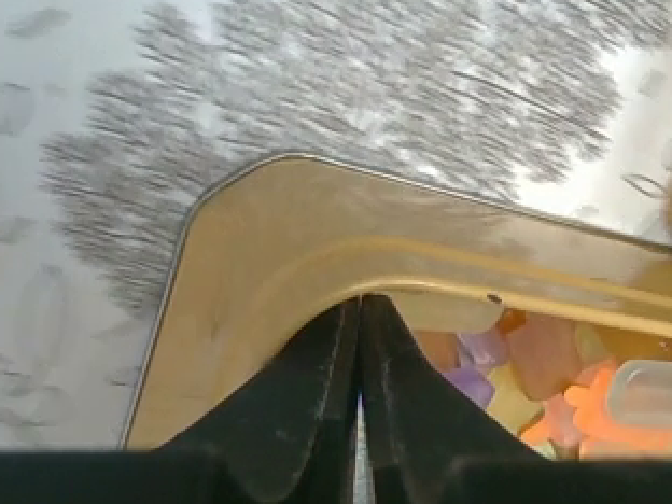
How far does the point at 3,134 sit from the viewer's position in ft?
0.476

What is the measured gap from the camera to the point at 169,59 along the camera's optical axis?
0.485 feet

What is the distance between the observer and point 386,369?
0.104m

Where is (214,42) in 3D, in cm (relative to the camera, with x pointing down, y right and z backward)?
(-3.7, -2.1, -14.9)

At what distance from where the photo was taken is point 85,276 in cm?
15.9

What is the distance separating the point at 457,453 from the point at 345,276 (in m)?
0.045

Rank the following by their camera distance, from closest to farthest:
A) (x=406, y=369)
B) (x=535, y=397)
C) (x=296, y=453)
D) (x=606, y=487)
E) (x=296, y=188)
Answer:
1. (x=606, y=487)
2. (x=296, y=453)
3. (x=406, y=369)
4. (x=296, y=188)
5. (x=535, y=397)

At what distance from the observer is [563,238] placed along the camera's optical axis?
17.5 cm

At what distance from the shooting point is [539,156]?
0.176 metres

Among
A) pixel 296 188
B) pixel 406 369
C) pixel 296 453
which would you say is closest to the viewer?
pixel 296 453

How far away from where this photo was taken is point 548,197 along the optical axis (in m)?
0.181

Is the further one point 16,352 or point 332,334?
point 16,352

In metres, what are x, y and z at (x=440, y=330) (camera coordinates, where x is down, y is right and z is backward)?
(0.016, 0.022, -0.174)

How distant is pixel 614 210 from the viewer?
187 mm

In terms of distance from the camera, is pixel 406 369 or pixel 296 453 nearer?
pixel 296 453

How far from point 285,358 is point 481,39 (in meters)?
0.085

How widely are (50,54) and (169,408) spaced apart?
2.66 inches

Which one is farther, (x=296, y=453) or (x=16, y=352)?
(x=16, y=352)

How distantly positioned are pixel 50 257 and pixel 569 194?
0.107 m

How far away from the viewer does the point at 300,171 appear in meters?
0.160

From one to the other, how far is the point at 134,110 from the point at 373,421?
3.23 inches

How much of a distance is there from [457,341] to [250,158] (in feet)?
0.192

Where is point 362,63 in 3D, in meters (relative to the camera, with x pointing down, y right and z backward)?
(-0.036, 0.005, -0.158)
